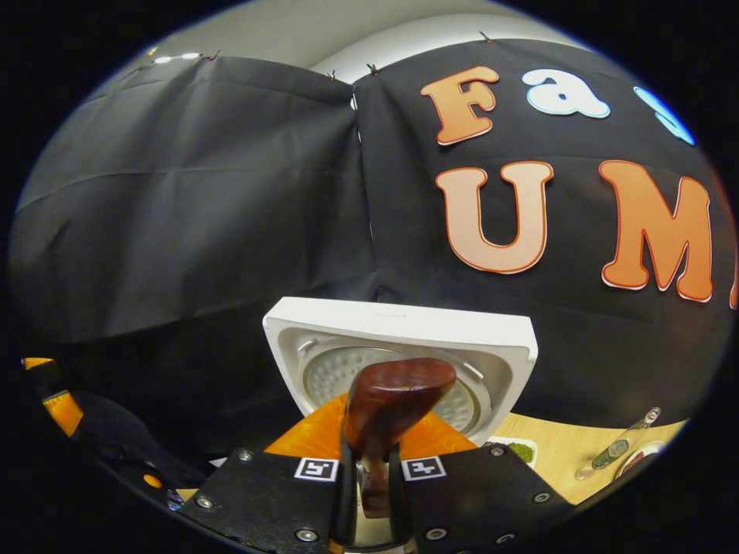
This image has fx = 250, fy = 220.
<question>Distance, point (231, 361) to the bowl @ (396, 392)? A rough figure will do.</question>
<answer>83 cm</answer>
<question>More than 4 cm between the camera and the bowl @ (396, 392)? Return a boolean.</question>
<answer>true</answer>
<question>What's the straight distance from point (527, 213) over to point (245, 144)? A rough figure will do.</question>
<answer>88 cm</answer>
